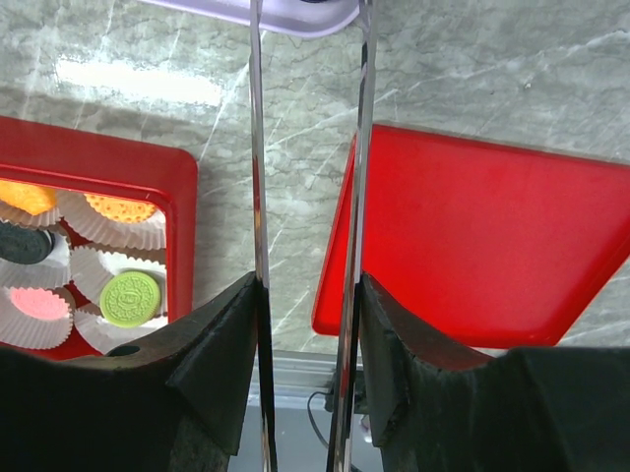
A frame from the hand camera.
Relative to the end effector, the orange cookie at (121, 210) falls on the left.
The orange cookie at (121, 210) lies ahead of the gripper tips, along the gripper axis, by 10.1 cm.
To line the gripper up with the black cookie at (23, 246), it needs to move 21.4 cm left.
